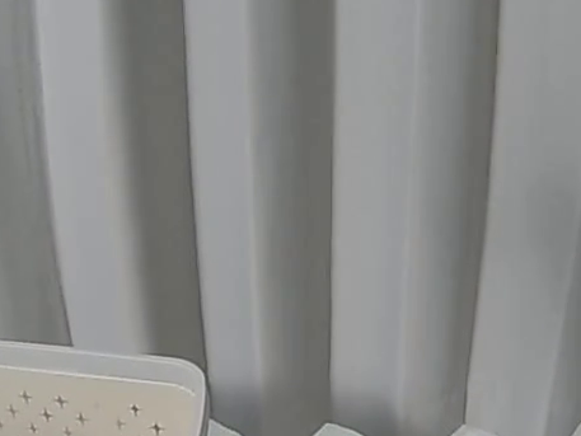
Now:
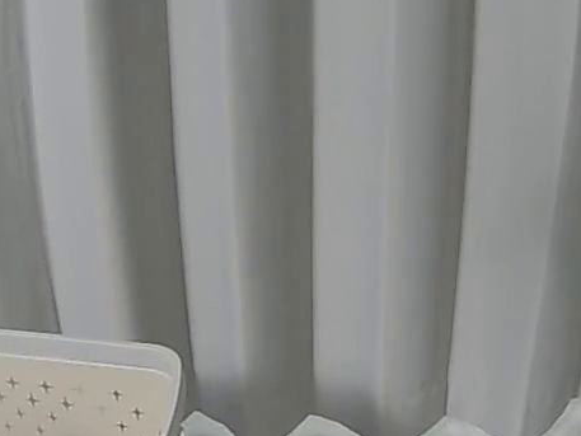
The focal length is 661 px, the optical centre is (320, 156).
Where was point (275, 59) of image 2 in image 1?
[296, 61]
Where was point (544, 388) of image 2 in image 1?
[566, 397]
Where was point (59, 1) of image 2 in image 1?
[71, 1]
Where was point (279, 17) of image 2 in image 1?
[300, 18]
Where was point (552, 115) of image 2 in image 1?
[579, 119]
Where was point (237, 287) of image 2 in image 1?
[254, 296]
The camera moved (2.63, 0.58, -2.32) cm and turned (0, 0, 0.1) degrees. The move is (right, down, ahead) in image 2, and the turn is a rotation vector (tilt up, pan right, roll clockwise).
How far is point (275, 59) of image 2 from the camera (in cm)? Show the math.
Match in image 1: (296, 61)
Lens distortion: small
Corrected for the turn = (296, 61) rotated by (0, 0, -0.1) degrees = (296, 61)
Disparity in x = 296 - 275 = 21 px
Pixels from centre = 296 - 320 = -24 px
Depth = (focal length · move right - pixels from centre · move ahead) / disparity = (661 · 2.63 - (-24) · (-2.32)) / 21 = (1738.43 - 55.68) / 21 = 1682.75 / 21 = 80.1 cm
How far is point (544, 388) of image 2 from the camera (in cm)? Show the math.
Match in image 1: (566, 397)
Lens distortion: too large to triangulate
Depth by eye ≈ 90.3 cm
